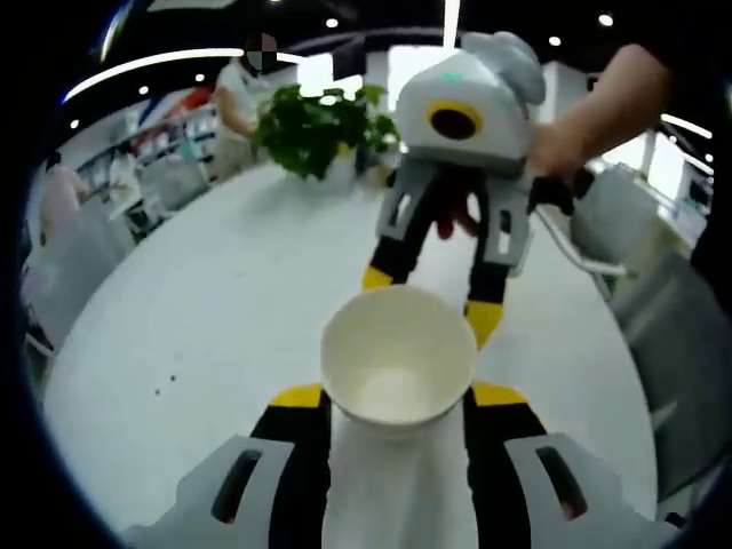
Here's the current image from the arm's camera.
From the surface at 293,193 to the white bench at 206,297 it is 410 millimetres.
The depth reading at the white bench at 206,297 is 292 millimetres.
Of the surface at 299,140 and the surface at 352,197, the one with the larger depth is the surface at 352,197.
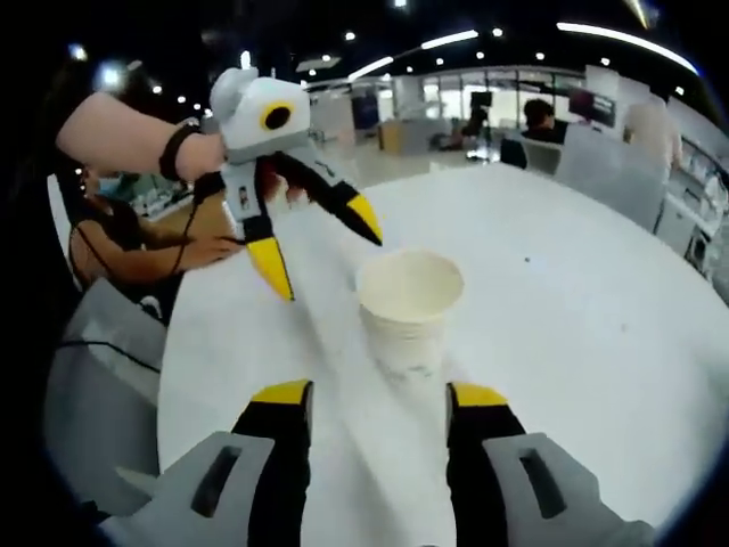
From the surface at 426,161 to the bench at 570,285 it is 4372 millimetres.
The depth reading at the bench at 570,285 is 283 millimetres.
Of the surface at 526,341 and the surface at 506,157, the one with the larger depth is the surface at 506,157.
